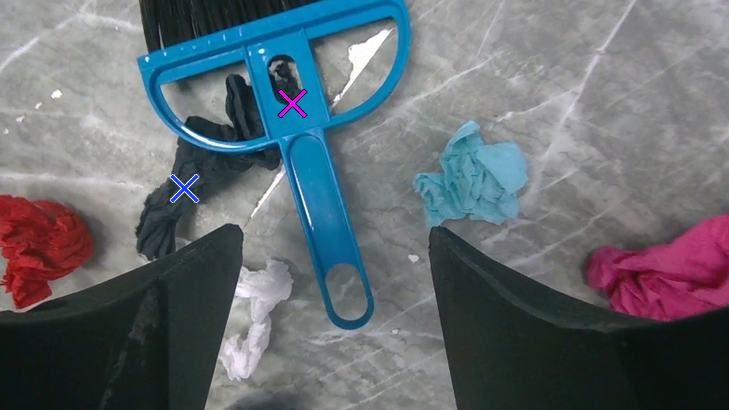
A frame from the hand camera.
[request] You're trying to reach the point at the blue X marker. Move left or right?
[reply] left
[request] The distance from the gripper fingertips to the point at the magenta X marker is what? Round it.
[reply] approx. 5 cm
